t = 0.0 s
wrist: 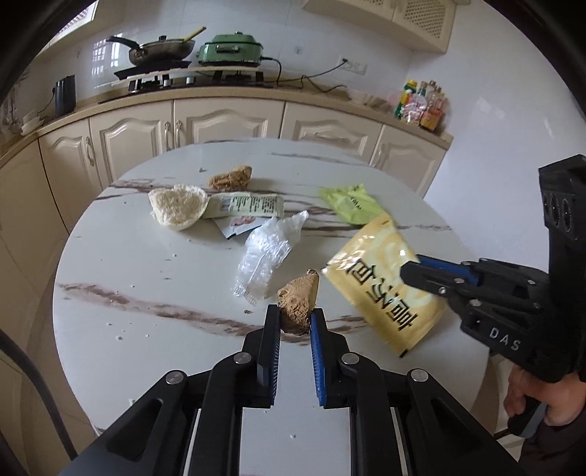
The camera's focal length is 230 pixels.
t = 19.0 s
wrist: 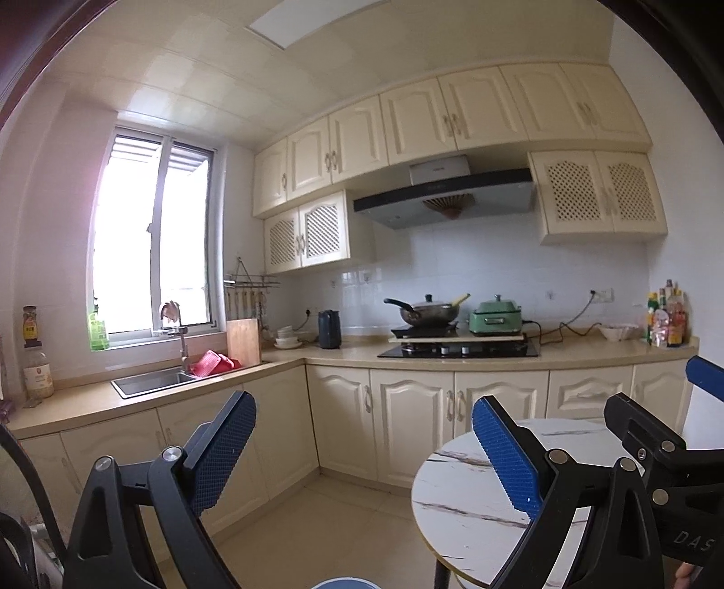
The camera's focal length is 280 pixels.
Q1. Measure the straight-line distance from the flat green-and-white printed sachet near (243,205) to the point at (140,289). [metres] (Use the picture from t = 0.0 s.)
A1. 0.130

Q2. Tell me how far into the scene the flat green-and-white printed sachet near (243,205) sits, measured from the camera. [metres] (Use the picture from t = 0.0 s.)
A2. 0.229

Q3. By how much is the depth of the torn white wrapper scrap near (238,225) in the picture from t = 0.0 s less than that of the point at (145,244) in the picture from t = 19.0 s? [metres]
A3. 1.112

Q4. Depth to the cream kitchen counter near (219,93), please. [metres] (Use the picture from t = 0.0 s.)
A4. 0.589

